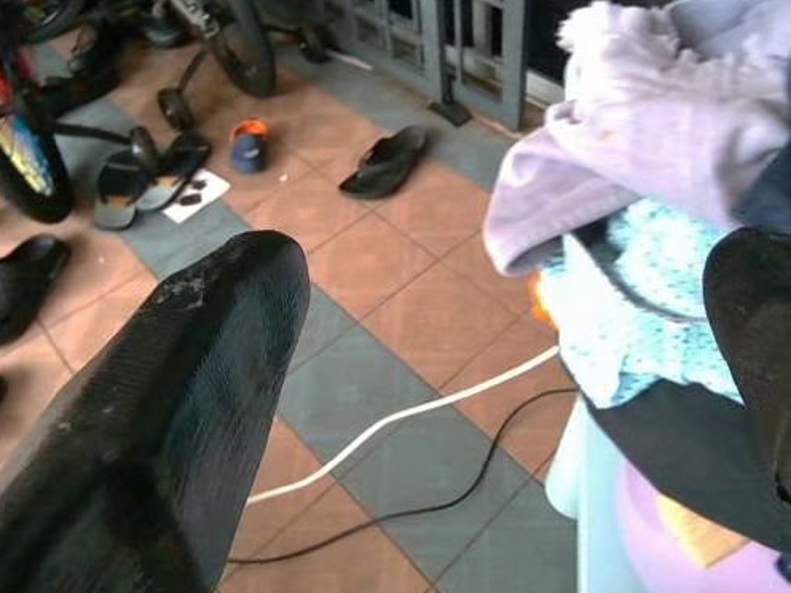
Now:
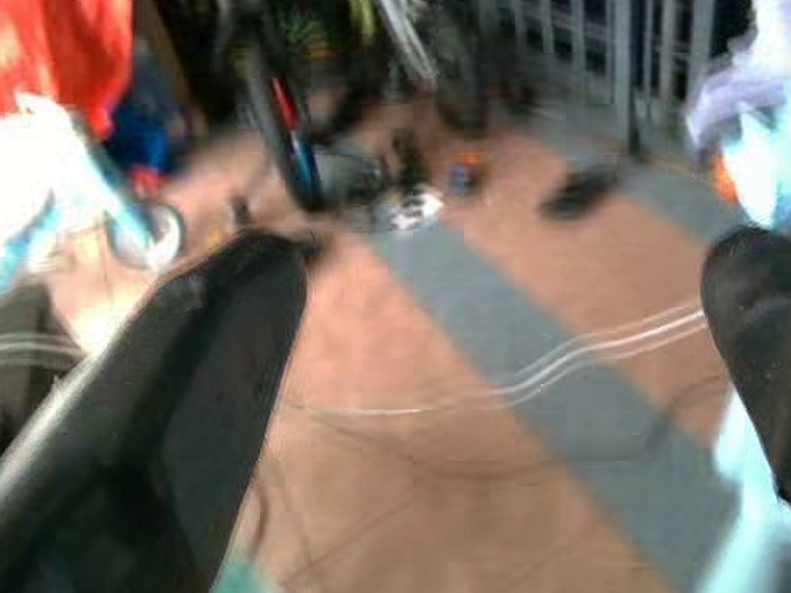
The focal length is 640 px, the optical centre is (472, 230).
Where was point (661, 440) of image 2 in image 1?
[490, 473]
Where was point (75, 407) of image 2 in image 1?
on the gripper
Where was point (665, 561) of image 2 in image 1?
out of view
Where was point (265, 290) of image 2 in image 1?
on the gripper
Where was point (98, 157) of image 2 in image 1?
out of view
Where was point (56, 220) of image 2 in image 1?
out of view
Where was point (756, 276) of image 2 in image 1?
on the gripper
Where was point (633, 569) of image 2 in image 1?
out of view
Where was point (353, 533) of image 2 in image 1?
out of view
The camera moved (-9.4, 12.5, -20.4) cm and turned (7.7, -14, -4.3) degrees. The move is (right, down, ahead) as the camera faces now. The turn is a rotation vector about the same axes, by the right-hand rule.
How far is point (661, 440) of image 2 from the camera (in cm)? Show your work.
Match in image 1: (490, 473)
Lens distortion: small
With the camera's turn undone = (490, 473) rotated by (-7.7, 14, 4.3) degrees = (633, 596)
Parallax in y = 596 - 440 = 156 px
Pixels from centre = 596 - 230 = 366 px
Depth = (focal length * move down - pixels from centre * move ahead) / parallax = (640 * 12.5 - 366 * (-20.4)) / 156 = (8000 - (-7466.4)) / 156 = 15466.4 / 156 = 99.1 cm
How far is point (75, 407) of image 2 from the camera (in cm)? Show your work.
Match in image 1: it moves with the camera, so can't triangulate
Depth ~ 6.0 cm
